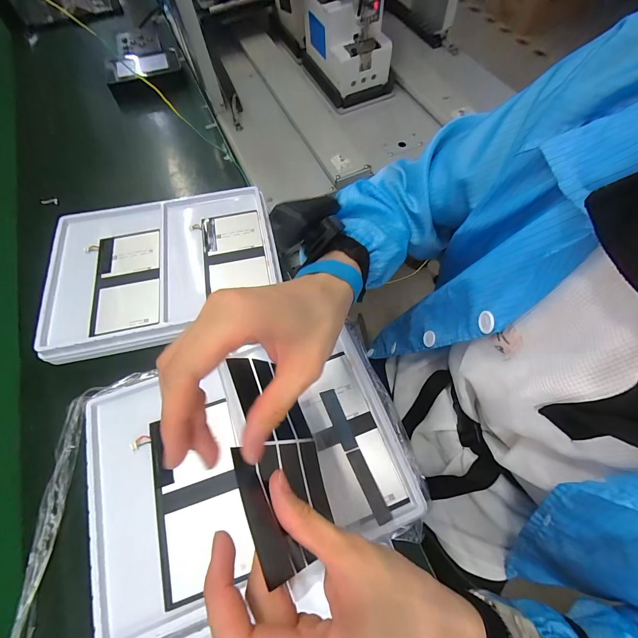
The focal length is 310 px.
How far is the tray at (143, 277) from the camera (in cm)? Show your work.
Endpoints: (38, 311), (280, 269)
Real size ≈ 37.0 cm
Size in pixels = √((280 - 38)² + (311 - 269)²) = 246 px
Depth = focal length × real size / size in pixels = 310 × 37.0 / 246 = 46.6 cm
